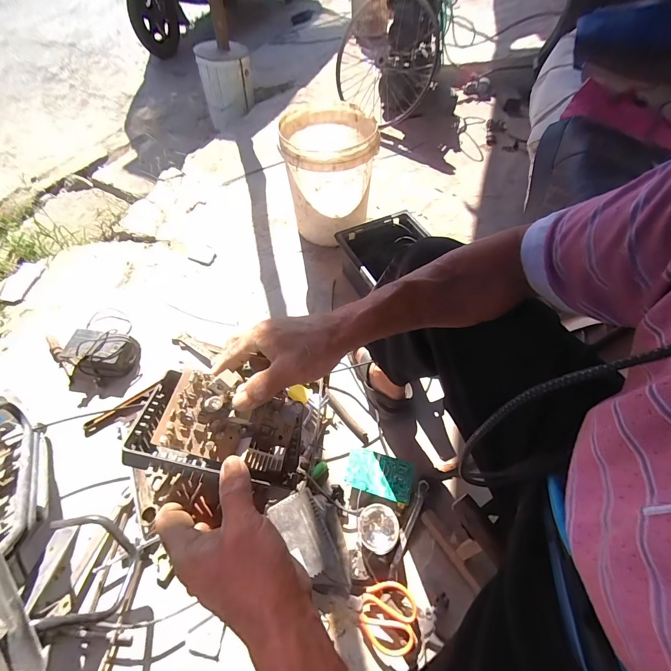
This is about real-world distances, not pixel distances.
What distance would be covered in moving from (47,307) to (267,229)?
77.8 cm

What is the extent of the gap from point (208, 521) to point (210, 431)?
2.91 inches

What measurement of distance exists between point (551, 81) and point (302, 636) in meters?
1.979

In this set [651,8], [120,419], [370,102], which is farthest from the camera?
[370,102]

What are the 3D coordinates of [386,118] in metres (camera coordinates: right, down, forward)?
(0.280, -1.179, 1.718)

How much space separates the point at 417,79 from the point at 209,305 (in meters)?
1.655

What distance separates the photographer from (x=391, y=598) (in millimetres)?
623

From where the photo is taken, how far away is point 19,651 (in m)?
0.408

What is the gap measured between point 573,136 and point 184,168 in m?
1.589

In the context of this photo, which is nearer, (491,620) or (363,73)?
(491,620)

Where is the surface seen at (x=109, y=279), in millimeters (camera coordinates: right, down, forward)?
(-811, -200, 1131)

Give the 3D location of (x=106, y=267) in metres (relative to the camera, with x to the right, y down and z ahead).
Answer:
(-0.851, -0.254, 1.174)

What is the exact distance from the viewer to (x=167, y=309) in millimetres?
1027

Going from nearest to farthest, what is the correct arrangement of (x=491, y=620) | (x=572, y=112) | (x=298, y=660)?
(x=298, y=660) < (x=491, y=620) < (x=572, y=112)

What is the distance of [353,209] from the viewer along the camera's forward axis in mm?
1115

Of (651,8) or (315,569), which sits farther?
(651,8)

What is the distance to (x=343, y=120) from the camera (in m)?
1.075

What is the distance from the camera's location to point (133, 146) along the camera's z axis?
6.312 ft

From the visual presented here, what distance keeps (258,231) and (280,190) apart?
194 millimetres

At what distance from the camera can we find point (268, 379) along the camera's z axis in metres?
0.271

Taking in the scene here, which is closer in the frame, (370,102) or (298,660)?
(298,660)

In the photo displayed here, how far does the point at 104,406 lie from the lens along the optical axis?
856mm

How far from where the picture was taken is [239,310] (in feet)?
3.308
